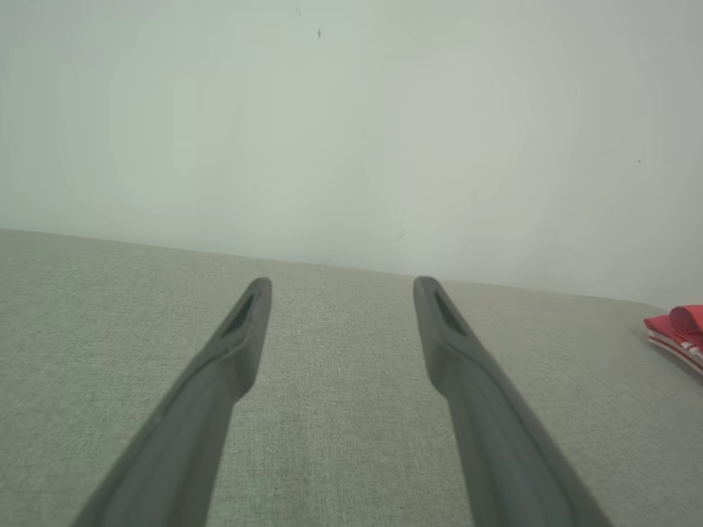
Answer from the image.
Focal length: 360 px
Which one's further back, the spot at pixel (276, 173) or the spot at pixel (582, 169)?
a: the spot at pixel (582, 169)
b: the spot at pixel (276, 173)
a
Estimate the distance from the camera to the spot at pixel (474, 97).
a: 19.4 inches
b: 9.3 inches
a
Of the two, the spot at pixel (310, 408) and the spot at pixel (439, 75), which one is farther back?
a: the spot at pixel (439, 75)
b: the spot at pixel (310, 408)
a
closer to camera: the spot at pixel (425, 78) or the spot at pixel (673, 282)?
a: the spot at pixel (425, 78)
b: the spot at pixel (673, 282)
a
So how far is the spot at pixel (425, 78) from the spot at pixel (673, 282)?
a: 7.4 inches
b: 14.2 inches
c: 27.2 inches
d: 52.0 inches
c
For the log: distance between the spot at pixel (276, 173) and the spot at pixel (439, 75)?
a: 9.9 inches
b: 5.0 inches
a
